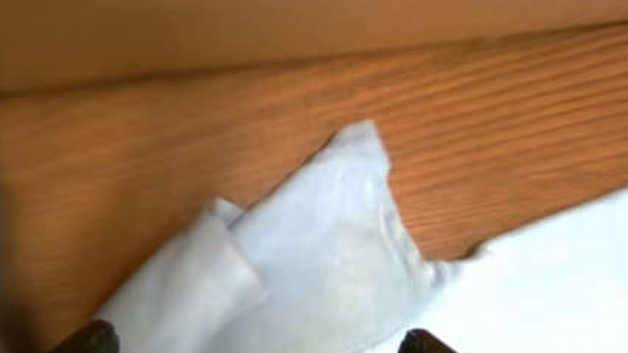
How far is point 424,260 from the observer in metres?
0.251

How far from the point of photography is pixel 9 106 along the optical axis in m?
0.227

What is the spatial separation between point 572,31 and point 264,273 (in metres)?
0.229

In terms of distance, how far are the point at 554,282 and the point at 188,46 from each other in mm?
218

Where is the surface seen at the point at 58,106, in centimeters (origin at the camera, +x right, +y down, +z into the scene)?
(-13.1, -3.6, 23.2)

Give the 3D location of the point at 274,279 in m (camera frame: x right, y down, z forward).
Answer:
(-0.020, 0.050, 0.234)

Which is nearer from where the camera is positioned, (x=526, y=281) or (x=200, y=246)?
(x=200, y=246)

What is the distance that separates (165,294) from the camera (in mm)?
222

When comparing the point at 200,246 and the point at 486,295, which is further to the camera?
the point at 486,295

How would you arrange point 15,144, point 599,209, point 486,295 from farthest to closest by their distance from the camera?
point 599,209 → point 486,295 → point 15,144

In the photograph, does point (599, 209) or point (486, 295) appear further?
point (599, 209)

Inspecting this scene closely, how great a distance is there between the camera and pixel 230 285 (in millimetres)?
229

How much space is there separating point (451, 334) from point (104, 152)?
0.194m

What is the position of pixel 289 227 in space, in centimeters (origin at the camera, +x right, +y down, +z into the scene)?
(-1.3, 2.5, 24.1)

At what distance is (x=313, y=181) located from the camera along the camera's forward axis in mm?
248

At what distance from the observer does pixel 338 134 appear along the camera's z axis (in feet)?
0.843

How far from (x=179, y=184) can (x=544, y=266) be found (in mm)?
192

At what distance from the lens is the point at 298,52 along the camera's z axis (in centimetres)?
25.1

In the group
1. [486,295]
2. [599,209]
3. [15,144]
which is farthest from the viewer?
[599,209]

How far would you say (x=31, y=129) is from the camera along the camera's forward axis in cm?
22.7

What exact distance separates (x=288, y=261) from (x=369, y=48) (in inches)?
4.80

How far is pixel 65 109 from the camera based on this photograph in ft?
0.764

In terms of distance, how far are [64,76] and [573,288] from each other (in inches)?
10.96
